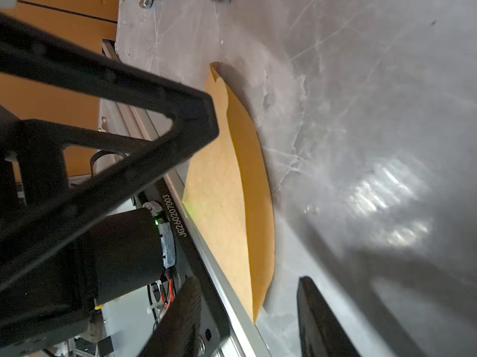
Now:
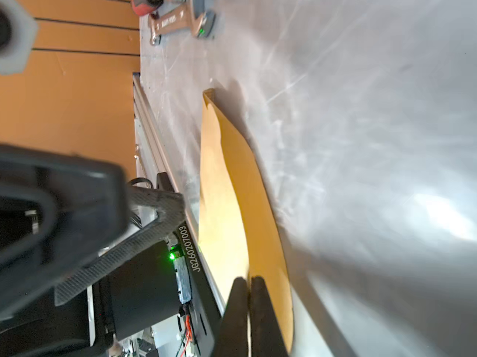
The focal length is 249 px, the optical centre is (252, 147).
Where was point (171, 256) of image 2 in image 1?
[156, 221]
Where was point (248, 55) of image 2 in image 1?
[273, 16]
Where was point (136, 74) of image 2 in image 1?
[107, 41]
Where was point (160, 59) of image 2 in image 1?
[149, 24]
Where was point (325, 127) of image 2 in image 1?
[352, 76]
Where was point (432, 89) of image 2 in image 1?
[454, 39]
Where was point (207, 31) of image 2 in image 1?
out of view
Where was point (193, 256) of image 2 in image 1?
[179, 222]
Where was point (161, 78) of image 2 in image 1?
[149, 43]
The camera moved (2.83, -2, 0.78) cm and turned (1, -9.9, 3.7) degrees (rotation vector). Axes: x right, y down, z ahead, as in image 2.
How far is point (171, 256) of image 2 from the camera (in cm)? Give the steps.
In image 1: (156, 221)
Lens distortion: small, but non-square pixels can throw off triangulation
Estimated depth ≈ 21.7 cm
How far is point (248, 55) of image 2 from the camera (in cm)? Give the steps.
In image 1: (273, 16)
Lens distortion: small, but non-square pixels can throw off triangulation
Estimated depth ≈ 10.9 cm
